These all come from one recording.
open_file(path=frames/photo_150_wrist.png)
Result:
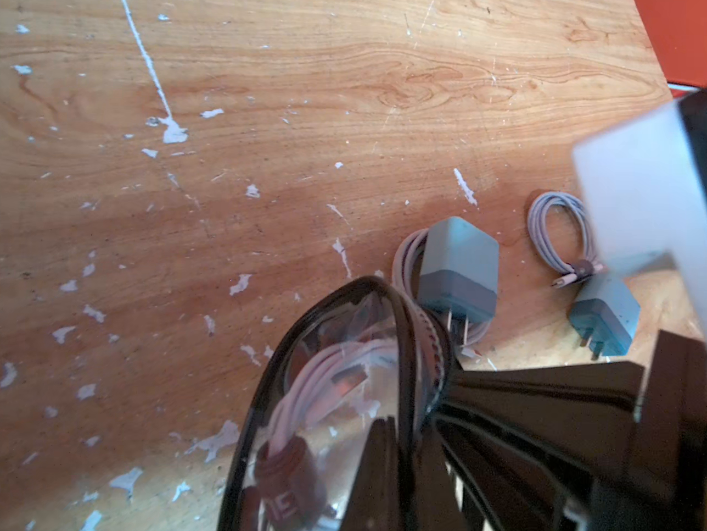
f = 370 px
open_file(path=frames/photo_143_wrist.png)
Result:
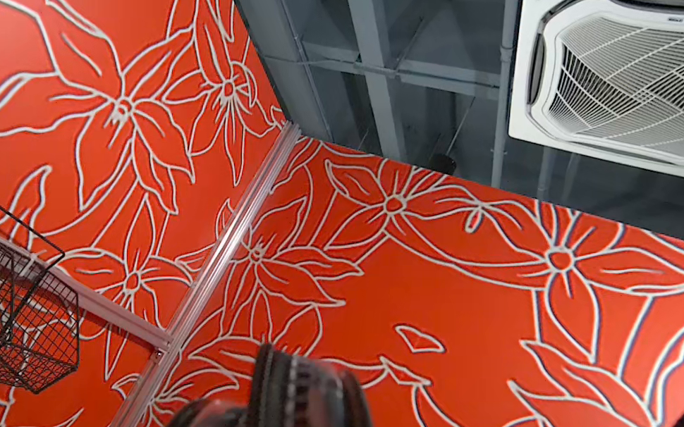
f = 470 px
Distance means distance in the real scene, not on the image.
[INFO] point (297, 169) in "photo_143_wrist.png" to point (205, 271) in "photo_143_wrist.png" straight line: 30.4 cm
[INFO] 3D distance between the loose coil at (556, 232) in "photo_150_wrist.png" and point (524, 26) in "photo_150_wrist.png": 18.6 cm
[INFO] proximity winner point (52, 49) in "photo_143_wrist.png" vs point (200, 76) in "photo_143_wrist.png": Point (52, 49) in "photo_143_wrist.png"
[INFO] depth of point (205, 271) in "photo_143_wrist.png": 99.4 cm
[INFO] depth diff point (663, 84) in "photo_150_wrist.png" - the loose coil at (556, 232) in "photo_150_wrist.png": 11.5 cm
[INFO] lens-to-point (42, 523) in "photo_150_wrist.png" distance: 15.3 cm
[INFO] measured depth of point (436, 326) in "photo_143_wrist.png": 87.4 cm
